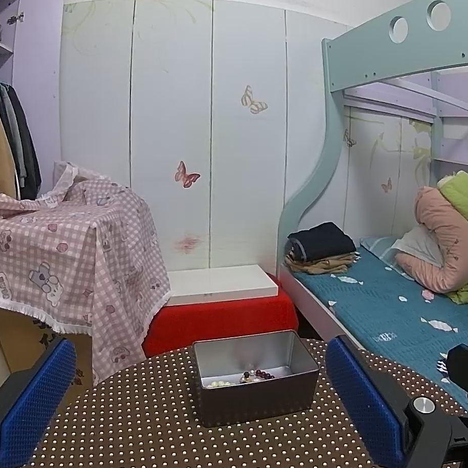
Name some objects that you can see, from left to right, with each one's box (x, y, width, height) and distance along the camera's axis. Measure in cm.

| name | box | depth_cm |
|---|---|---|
| hanging jacket | [1, 84, 26, 101] | 111.3 |
| hanging jacket | [7, 86, 34, 113] | 123.6 |
| white flat box | [166, 265, 112, 41] | 150.8 |
| gray metal box | [193, 331, 126, 96] | 42.2 |
| folded black clothing | [285, 222, 71, 40] | 149.7 |

